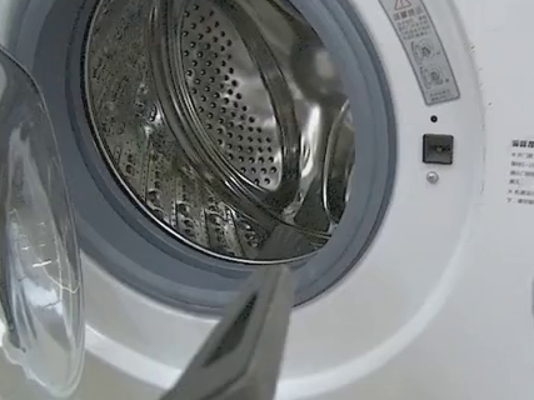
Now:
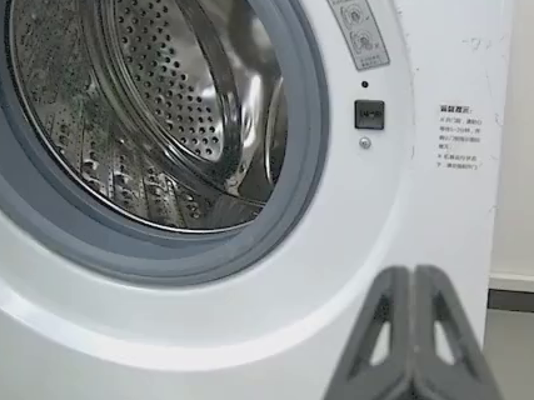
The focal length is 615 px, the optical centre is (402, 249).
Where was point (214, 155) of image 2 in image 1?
[272, 184]
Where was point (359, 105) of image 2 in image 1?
[427, 139]
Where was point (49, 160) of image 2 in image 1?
[117, 189]
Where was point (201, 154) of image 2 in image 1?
[260, 183]
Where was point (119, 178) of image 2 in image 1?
[181, 206]
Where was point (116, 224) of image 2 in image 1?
[179, 253]
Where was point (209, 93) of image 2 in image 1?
[269, 123]
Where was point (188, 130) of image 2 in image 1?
[247, 160]
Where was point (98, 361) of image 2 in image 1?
[158, 390]
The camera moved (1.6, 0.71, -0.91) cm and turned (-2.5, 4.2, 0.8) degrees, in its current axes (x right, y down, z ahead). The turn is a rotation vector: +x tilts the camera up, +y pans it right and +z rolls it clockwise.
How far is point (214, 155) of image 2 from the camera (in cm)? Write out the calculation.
In image 1: (272, 184)
Lens distortion: small
Without the rotation = (272, 184) rotated by (2.5, -4.2, -0.8) degrees = (222, 157)
Parallax in x = 222 − 214 = 8 px, too small to triangulate
Estimated depth ≈ 89.8 cm
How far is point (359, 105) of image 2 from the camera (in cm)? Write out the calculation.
In image 1: (427, 139)
Lens distortion: small
Without the rotation = (427, 139) rotated by (2.5, -4.2, -0.8) degrees = (380, 111)
Parallax in x = 380 − 359 = 21 px
Pixels from centre = 380 − 402 = -22 px
Depth = (focal length × move right − pixels from centre × move ahead) ÷ parallax = (615 × 1.6 − (-22) × (-0.91)) ÷ 21 = (984 − 20.02) ÷ 21 = 963.98 ÷ 21 = 45.9 cm
